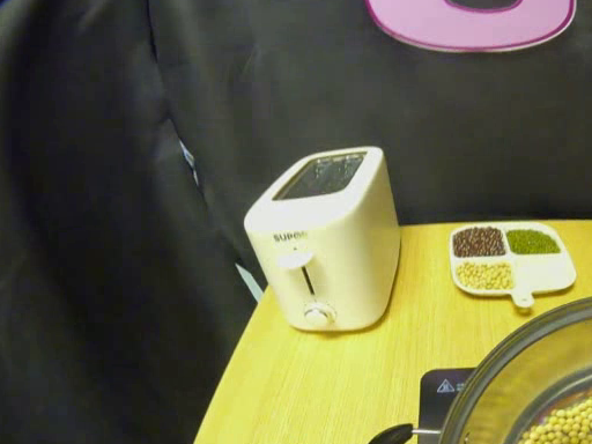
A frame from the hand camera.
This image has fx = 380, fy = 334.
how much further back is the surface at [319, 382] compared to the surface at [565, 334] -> It's 15.1 centimeters deeper.
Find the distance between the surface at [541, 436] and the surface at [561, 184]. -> approx 41.1 centimeters
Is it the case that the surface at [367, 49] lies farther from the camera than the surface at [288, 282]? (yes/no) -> yes
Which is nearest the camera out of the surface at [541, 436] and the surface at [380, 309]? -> The surface at [541, 436].
